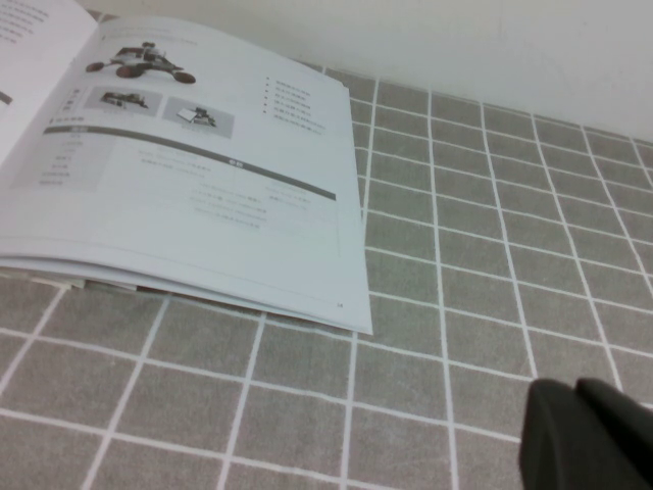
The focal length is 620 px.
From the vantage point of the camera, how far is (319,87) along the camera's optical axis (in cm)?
52.1

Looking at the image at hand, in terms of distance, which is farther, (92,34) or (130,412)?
(92,34)

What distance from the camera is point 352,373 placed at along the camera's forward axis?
31.3 cm

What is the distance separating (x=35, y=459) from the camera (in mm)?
243

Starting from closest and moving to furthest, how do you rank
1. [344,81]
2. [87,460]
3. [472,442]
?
[87,460] < [472,442] < [344,81]

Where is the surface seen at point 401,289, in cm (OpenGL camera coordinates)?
(4.6, -1.8, -36.9)

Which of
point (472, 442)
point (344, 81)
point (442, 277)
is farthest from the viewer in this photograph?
point (344, 81)

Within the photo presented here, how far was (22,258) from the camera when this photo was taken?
0.293m

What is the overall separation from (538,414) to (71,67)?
423 millimetres

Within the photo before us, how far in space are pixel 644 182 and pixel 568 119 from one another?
0.318ft

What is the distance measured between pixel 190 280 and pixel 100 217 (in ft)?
0.186

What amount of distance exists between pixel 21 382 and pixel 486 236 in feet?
0.985

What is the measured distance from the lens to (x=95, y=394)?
27.0 centimetres

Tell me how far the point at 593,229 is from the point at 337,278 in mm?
229

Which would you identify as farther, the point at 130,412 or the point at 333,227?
the point at 333,227

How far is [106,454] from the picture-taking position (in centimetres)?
25.2

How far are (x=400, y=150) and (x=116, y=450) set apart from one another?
0.321 m

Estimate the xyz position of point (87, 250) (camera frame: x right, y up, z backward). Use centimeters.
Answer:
(-11.3, 0.4, -29.8)

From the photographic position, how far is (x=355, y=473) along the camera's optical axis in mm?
274

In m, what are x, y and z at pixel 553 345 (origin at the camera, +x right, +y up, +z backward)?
(0.135, -0.051, -0.366)

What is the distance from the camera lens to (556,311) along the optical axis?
389 mm

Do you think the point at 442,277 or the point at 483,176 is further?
the point at 483,176

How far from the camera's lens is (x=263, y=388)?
0.293 meters
